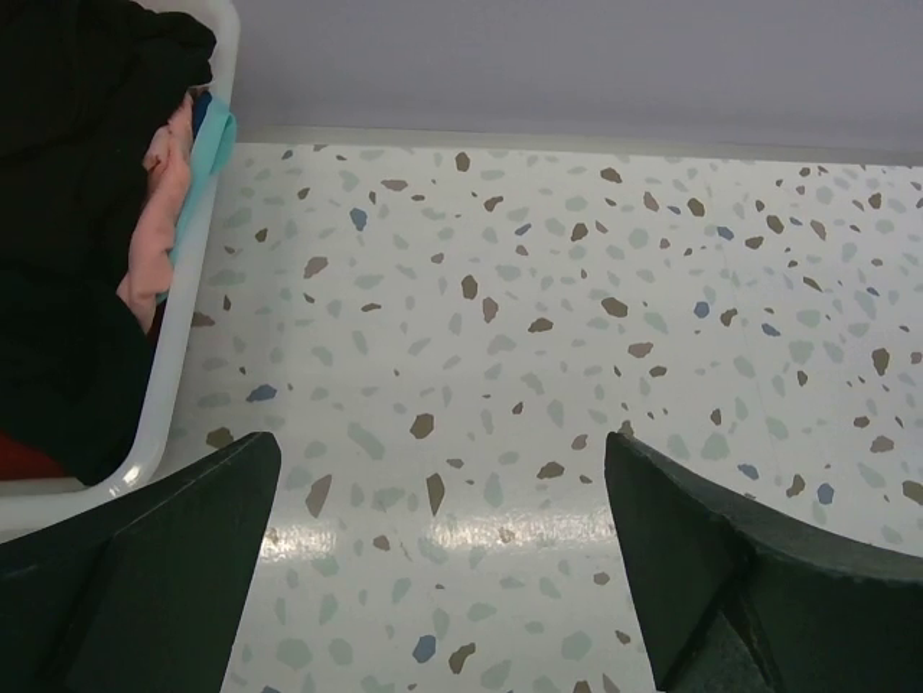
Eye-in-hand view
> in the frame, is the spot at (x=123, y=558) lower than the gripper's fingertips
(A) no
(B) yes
B
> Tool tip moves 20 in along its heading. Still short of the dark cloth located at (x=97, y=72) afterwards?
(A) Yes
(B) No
B
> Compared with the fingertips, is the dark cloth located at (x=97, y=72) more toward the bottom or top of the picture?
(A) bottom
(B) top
B
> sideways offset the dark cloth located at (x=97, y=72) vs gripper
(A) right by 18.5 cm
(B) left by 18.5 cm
B
